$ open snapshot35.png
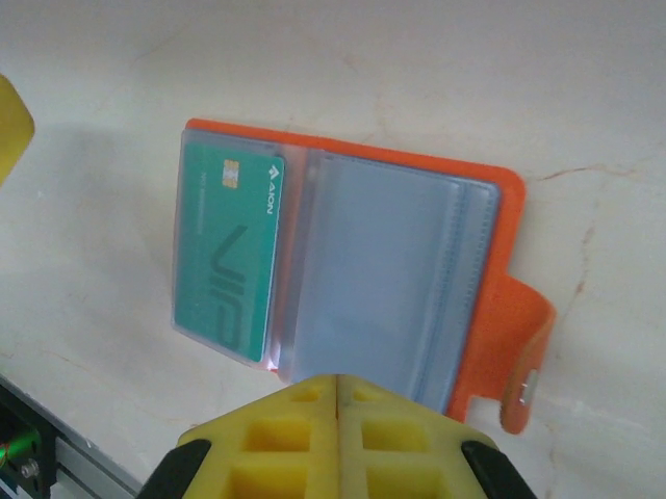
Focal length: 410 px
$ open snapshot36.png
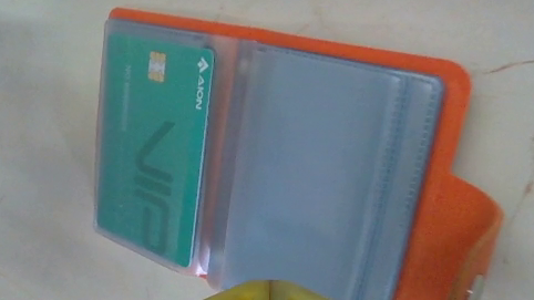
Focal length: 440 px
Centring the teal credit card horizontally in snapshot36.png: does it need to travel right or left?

Right.

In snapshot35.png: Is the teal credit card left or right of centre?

Left.

